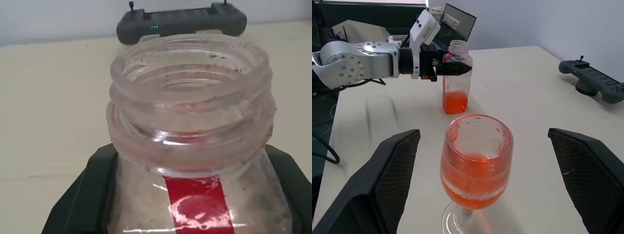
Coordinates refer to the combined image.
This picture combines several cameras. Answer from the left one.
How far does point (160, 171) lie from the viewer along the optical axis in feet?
0.217

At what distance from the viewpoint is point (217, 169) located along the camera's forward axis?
6.5cm

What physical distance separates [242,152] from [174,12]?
474 mm

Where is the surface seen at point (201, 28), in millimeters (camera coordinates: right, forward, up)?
(76, 459, 147)

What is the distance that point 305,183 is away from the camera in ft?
0.220

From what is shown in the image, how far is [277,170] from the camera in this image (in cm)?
7.0

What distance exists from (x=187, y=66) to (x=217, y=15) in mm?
412

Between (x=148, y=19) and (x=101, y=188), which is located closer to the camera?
(x=101, y=188)

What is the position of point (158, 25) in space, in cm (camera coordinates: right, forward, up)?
(0.5, 46.1, 15.2)

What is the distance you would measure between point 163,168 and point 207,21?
431 mm

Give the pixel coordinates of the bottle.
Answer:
(192, 165)

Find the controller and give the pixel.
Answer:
[181,23]

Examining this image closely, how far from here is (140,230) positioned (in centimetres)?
6.1

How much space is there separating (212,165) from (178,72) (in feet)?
0.101

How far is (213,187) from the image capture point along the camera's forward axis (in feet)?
0.211

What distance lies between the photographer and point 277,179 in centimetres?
6.7

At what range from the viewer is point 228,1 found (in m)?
0.552
